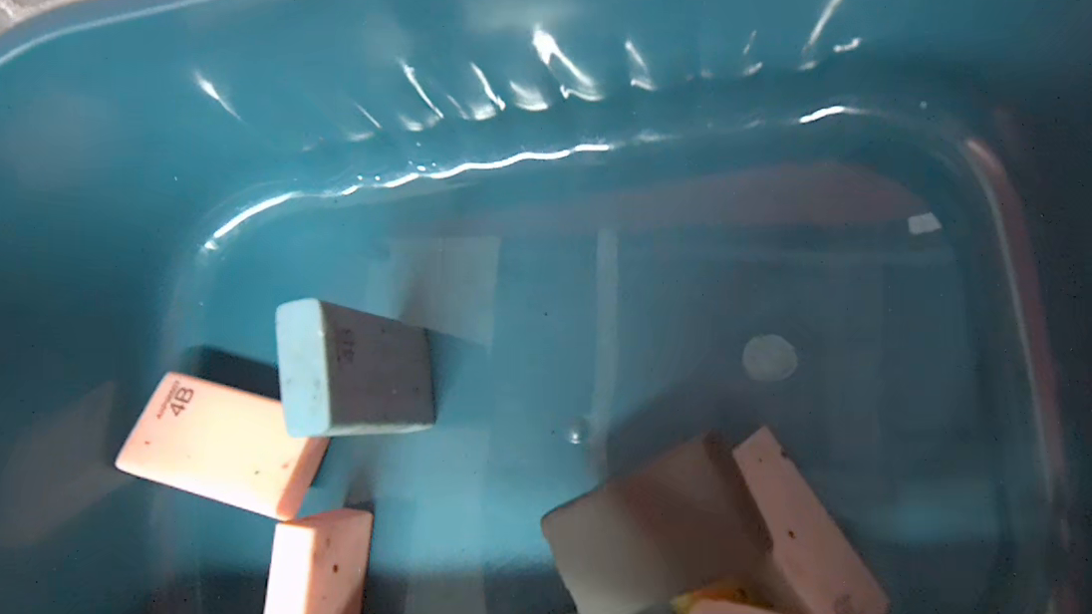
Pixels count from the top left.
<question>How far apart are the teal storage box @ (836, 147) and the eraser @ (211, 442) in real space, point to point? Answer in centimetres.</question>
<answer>16.7 cm</answer>
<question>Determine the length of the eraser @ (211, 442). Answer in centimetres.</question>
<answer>4.7 cm</answer>
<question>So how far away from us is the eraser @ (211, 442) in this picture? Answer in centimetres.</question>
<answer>16.5 cm</answer>
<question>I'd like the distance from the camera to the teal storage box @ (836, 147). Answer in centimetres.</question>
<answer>16.3 cm</answer>
